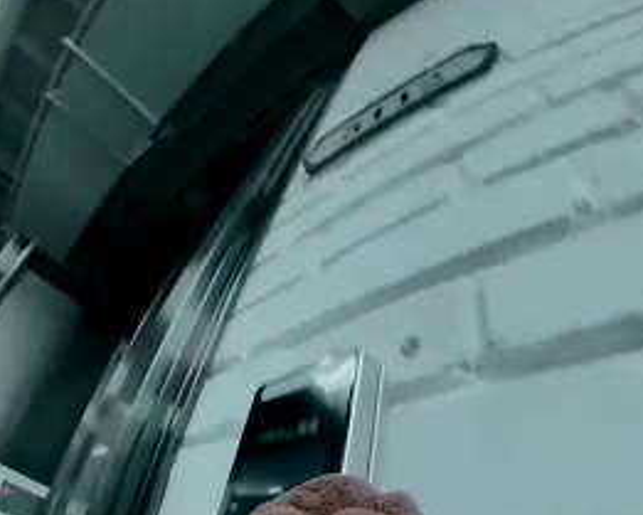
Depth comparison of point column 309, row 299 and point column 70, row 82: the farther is point column 70, row 82.
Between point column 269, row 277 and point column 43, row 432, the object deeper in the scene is point column 43, row 432.
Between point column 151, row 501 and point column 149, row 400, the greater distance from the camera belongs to point column 149, row 400.
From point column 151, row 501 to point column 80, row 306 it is 204.7 cm.
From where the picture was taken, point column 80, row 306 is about 186.4 cm away.
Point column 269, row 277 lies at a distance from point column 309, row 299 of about 8.8 cm.
